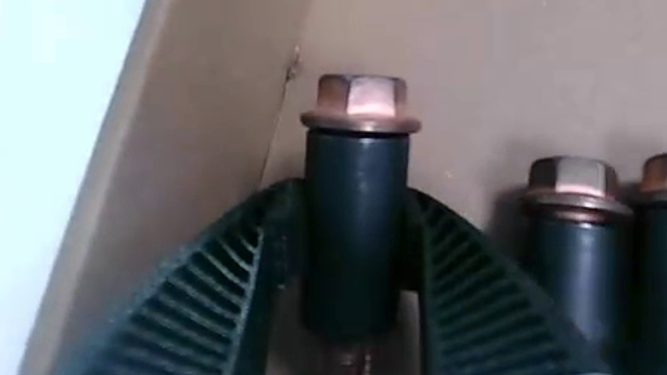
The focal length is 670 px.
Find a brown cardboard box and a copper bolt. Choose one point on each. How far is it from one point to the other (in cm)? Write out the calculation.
Brown cardboard box: at (588, 17), depth: about 17.6 cm
Copper bolt: at (356, 103), depth: about 13.0 cm
Gap in the image plane: about 6.4 cm
Depth gap = 17.6 - 13.0 = 4.6 cm
Straight-line distance = sqrt(gap in the image plane^2 + depth gap^2) = sqrt(6.4^2 + 4.6^2) = 7.9 cm
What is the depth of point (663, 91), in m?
0.165
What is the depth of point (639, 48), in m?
0.170
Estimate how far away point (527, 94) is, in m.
0.174
